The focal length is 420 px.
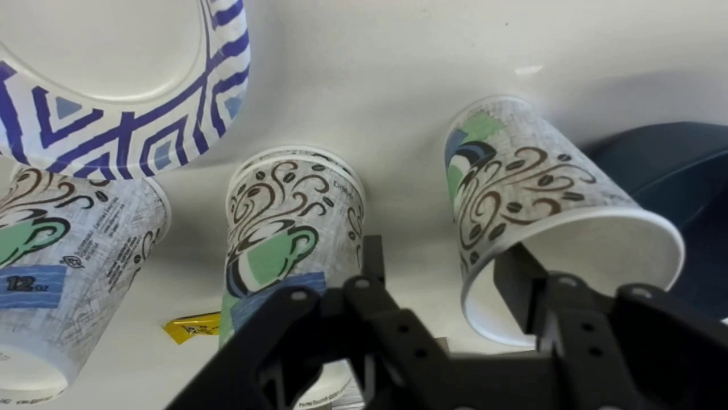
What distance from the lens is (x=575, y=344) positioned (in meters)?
0.091

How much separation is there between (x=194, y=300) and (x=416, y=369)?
1.042ft

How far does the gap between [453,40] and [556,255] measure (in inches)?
4.82

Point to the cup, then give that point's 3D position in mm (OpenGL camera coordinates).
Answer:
(511,177), at (61, 13, -175)

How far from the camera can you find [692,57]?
0.238 metres

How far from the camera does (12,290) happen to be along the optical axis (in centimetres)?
18.3

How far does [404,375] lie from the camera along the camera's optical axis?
82 millimetres

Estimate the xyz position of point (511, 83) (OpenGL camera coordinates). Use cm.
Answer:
(8.3, 7.1, -23.9)

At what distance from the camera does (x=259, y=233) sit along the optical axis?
21.7 centimetres

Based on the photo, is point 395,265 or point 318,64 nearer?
point 318,64

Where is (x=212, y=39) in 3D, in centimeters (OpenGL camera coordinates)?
(-6.9, 7.5, -18.6)

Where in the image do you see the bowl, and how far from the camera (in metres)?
(654, 159), 0.226 metres

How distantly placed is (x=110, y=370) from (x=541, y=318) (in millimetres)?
450

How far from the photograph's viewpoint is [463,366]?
9.1cm

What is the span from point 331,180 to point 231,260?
0.239 ft

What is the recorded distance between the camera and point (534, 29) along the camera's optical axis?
0.220 metres

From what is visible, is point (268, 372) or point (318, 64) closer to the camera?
point (268, 372)

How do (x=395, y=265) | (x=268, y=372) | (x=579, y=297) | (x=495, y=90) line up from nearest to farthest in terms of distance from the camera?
(x=268, y=372) → (x=579, y=297) → (x=495, y=90) → (x=395, y=265)

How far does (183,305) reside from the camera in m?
0.358
